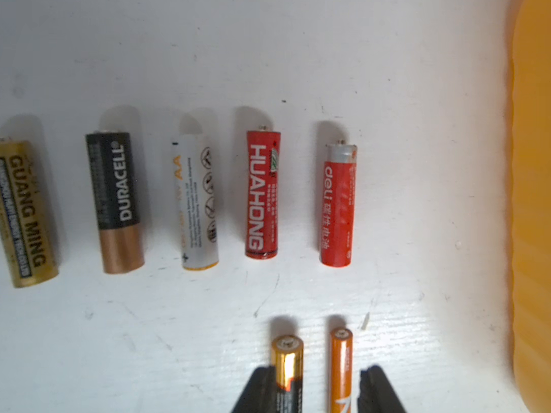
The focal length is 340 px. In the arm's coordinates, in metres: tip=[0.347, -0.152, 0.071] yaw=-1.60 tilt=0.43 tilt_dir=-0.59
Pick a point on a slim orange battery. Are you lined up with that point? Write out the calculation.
Slim orange battery: pixel (340, 381)
Going straight down, the gripper lands at: (290, 295)
Gap right in the picture ~ 0.021 m
Gap up in the picture ~ -0.035 m
Picture right, in the arm's axes = (cos(yaw), sin(yaw)) = (cos(-1.60), sin(-1.60)) = (-0.029, -1.000)
Picture up, in the arm's axes = (-sin(yaw), cos(yaw)) = (1.000, -0.029)
Move = gap right * picture right + gap up * picture up = 0.021 * (-0.029, -1.000) + (-0.035) * (1.000, -0.029) = (-0.036, -0.020) m
New position = tip + move = (0.347, -0.152) + (-0.036, -0.020) = (0.311, -0.172) m
Length of the move = sqrt((-0.036)**2 + (-0.020)**2) = 0.041 m
Lined up (within 0.02 m)? 0.041 >= 0.02, so no
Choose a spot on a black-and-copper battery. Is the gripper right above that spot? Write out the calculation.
Black-and-copper battery: pixel (286, 348)
Going straight down, the gripper lands at: (290, 295)
Gap right in the picture ~ -0.004 m
Gap up in the picture ~ -0.017 m
Picture right, in the arm's axes = (cos(yaw), sin(yaw)) = (cos(-1.60), sin(-1.60)) = (-0.029, -1.000)
Picture up, in the arm's axes = (-sin(yaw), cos(yaw)) = (1.000, -0.029)
Move = gap right * picture right + gap up * picture up = -0.004 * (-0.029, -1.000) + (-0.017) * (1.000, -0.029) = (-0.017, 0.004) m
New position = tip + move = (0.347, -0.152) + (-0.017, 0.004) = (0.330, -0.148) m
Length of the move = sqrt((-0.017)**2 + 0.004**2) = 0.017 m
Lined up (within 0.02 m)? 0.017 < 0.02, so yes
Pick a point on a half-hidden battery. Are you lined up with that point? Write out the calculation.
Half-hidden battery: pixel (18, 206)
Going straight down, the gripper lands at: (290, 295)
Gap right in the picture ~ -0.093 m
Gap up in the picture ~ 0.043 m
Picture right, in the arm's axes = (cos(yaw), sin(yaw)) = (cos(-1.60), sin(-1.60)) = (-0.029, -1.000)
Picture up, in the arm's axes = (-sin(yaw), cos(yaw)) = (1.000, -0.029)
Move = gap right * picture right + gap up * picture up = -0.093 * (-0.029, -1.000) + 0.043 * (1.000, -0.029) = (0.046, 0.092) m
New position = tip + move = (0.347, -0.152) + (0.046, 0.092) = (0.393, -0.060) m
Length of the move = sqrt(0.046**2 + 0.092**2) = 0.103 m
Lined up (within 0.02 m)? 0.103 >= 0.02, so no
